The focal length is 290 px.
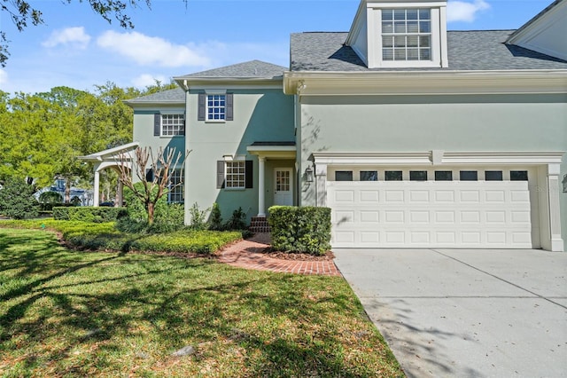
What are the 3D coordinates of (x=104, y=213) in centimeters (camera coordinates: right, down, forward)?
(-874, 119, 1412)

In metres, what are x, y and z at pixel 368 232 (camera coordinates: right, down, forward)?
(2.32, 1.18, 7.93)

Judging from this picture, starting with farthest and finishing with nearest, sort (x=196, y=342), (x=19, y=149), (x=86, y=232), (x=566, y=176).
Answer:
(x=19, y=149) → (x=86, y=232) → (x=566, y=176) → (x=196, y=342)

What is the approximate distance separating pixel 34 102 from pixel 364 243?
1019 inches

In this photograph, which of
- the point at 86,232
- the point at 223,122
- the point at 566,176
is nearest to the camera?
the point at 566,176

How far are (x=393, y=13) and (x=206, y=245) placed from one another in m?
8.44

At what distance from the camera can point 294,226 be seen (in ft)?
22.8

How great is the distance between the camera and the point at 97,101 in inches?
944

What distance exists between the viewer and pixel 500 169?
7969mm

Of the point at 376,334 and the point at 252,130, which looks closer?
the point at 376,334

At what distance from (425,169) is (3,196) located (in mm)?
19526

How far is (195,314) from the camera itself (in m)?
3.41

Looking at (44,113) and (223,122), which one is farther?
(44,113)

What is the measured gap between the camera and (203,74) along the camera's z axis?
13.6 metres

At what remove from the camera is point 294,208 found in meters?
7.08

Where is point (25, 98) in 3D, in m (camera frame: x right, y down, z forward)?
(-19.65, -6.84, 22.06)

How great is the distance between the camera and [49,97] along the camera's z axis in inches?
1416

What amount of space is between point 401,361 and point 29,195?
19.8m

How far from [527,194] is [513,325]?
6310 millimetres

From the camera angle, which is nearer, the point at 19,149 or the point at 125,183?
the point at 125,183

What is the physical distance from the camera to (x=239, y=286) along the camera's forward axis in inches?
179

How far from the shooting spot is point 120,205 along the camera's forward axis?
51.9 ft

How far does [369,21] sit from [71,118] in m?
22.5
